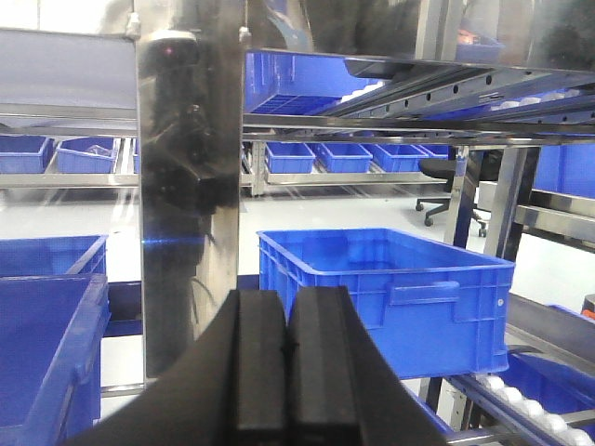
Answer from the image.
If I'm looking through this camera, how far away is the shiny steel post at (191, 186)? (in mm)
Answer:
Depth: 182 millimetres.
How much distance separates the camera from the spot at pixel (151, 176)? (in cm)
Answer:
I'd estimate 17.6 centimetres.
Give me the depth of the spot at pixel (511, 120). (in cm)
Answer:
The camera is 64.5 centimetres from the spot at pixel (511, 120).
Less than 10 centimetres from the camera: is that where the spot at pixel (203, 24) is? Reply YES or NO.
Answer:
NO
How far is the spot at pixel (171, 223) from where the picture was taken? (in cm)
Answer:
Estimated at 18.4 centimetres.
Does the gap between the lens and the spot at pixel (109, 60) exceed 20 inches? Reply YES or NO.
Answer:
NO
